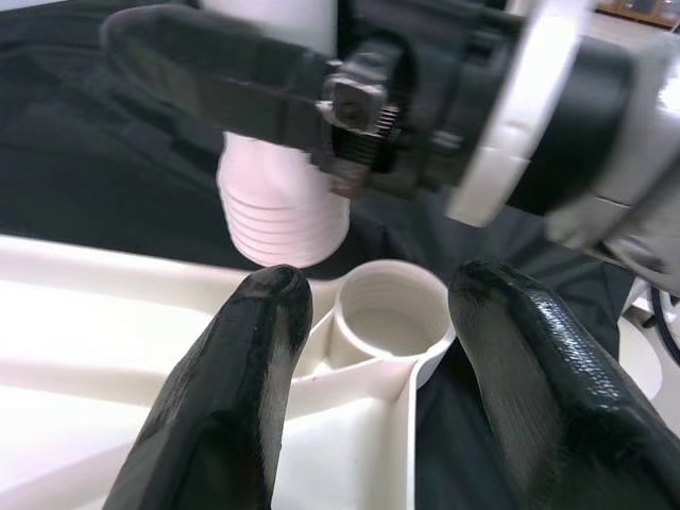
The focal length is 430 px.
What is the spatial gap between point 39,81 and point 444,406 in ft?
1.425

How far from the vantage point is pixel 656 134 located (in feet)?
0.292

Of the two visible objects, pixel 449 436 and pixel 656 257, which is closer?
pixel 656 257

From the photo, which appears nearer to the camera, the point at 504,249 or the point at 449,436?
the point at 449,436

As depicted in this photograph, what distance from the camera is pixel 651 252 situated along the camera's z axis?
101 mm

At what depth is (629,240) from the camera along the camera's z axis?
10.4cm

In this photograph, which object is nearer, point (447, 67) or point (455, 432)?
point (447, 67)

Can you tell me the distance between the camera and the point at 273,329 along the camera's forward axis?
0.232 ft

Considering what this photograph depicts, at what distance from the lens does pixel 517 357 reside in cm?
6.8

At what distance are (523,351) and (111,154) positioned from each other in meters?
0.330

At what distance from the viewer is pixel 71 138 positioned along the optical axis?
1.078ft

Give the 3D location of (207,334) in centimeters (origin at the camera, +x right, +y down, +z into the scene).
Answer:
(-2.1, 1.3, 7.0)

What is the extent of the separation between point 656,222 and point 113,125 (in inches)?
14.48

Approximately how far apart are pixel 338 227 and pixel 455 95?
0.316 feet

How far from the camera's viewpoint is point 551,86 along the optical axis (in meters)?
0.092

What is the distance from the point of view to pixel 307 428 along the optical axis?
6.93 inches

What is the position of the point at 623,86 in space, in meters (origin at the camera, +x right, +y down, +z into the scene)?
(0.062, -0.037, 0.094)
